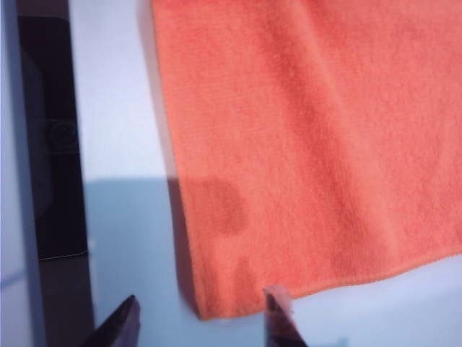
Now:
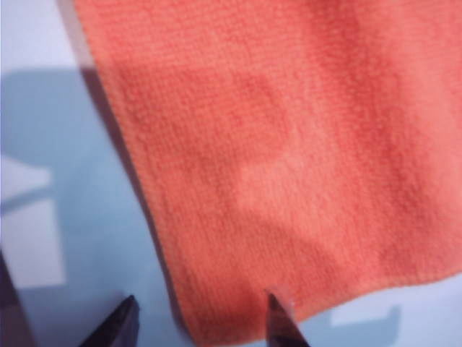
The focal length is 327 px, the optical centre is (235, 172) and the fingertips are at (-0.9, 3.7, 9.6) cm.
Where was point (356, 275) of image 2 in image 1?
[315, 275]
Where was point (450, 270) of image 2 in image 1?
[378, 273]
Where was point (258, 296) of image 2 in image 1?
[247, 283]
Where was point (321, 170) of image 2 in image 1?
[292, 197]
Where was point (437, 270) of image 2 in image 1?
[369, 272]
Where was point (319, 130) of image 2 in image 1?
[291, 171]
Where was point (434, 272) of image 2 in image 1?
[368, 274]
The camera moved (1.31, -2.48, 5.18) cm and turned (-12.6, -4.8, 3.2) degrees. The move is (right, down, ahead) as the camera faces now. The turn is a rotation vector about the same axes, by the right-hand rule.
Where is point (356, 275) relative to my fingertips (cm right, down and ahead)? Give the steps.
In image 1: (315, 275)
Lens distortion: small
With the camera's turn undone = (315, 275) rotated by (12.6, 4.8, -3.2) degrees = (344, 196)
Parallax in y = 196 − 275 = -79 px
Pixels from centre = 196 − 172 = 24 px
Depth = (focal length × move down − pixels from centre × move ahead) / parallax = (327 × (-2.48) − 24 × 5.18) / (-79) = (-810.96 − 124.32) / (-79) = -935.28 / (-79) = 11.8 cm
Right of the camera = (x − centre x) × depth / focal length = (356 − 235) × 11.8 / 327 = 4.4 cm
Down from the camera = (y − centre y) × depth / focal length = (275 − 172) × 11.8 / 327 = 3.7 cm
Offset = (right, down, depth) − fingertips = (4.4, 3.7, 11.8) − (-0.9, 3.7, 9.6) = (5.3, 0.0, 2.2) cm
Is that point where the fingertips would close? no
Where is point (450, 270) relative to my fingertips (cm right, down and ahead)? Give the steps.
In image 1: (378, 273)
Lens distortion: small
With the camera's turn undone = (378, 273) rotated by (12.6, 4.8, -3.2) degrees = (409, 192)
Parallax in y = 192 − 270 = -78 px
Pixels from centre = 192 − 172 = 20 px
Depth = (focal length × move down − pixels from centre × move ahead) / parallax = (327 × (-2.48) − 20 × 5.18) / (-78) = (-810.96 − 103.6) / (-78) = -914.56 / (-78) = 11.7 cm
Right of the camera = (x − centre x) × depth / focal length = (450 − 235) × 11.7 / 327 = 7.7 cm
Down from the camera = (y − centre y) × depth / focal length = (270 − 172) × 11.7 / 327 = 3.5 cm
Offset = (right, down, depth) − fingertips = (7.7, 3.5, 11.7) − (-0.9, 3.7, 9.6) = (8.6, -0.2, 2.1) cm
Is that point where the fingertips would close? no
